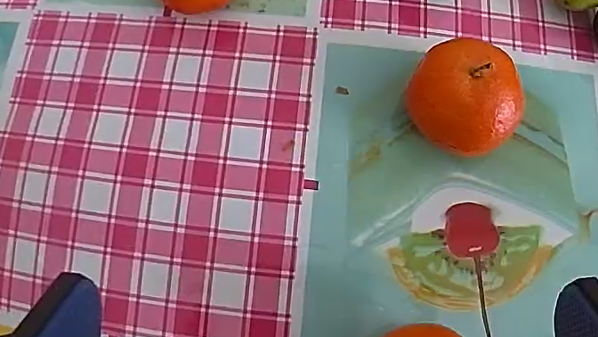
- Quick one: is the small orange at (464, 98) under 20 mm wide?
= no
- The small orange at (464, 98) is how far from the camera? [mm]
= 167
